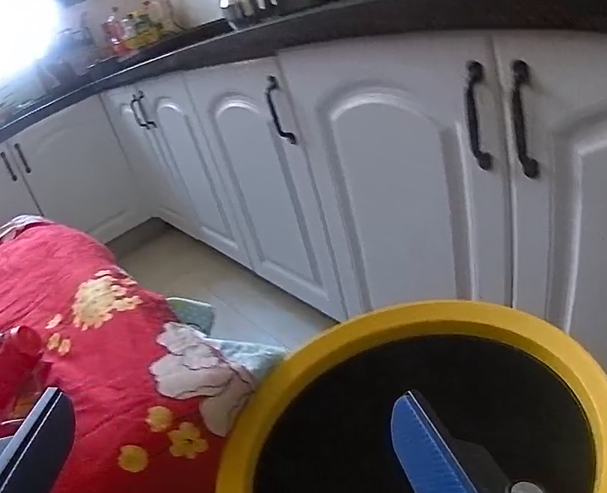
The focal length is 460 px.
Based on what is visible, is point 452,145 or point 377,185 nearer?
point 452,145

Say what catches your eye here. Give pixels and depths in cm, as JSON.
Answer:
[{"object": "red box", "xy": [8, 377], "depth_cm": 27.1}, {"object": "red flowered cloth", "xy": [87, 460], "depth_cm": 23.9}, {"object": "yellow-rimmed black trash bin", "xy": [448, 313], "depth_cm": 36.1}]

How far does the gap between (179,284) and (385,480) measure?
1.198 meters

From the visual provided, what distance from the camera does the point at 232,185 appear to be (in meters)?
1.123

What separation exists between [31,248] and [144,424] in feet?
1.392

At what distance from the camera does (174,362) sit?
305mm

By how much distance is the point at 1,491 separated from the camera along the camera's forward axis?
0.064 m

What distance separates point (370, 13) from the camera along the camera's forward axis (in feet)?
1.654

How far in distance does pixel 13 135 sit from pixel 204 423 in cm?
167.9

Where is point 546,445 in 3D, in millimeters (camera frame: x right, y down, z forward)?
(199, 151, 305)

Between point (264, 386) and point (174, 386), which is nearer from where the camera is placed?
point (174, 386)

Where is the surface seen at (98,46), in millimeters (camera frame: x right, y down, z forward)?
(-977, -1018, 1981)

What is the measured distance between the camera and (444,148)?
0.558 m

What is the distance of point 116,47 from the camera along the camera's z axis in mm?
1804

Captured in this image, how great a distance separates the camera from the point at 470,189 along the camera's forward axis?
21.87 inches

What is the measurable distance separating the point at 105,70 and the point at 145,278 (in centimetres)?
95.0

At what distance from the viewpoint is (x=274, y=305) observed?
126.1 cm

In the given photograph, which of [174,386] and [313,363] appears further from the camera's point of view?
[313,363]
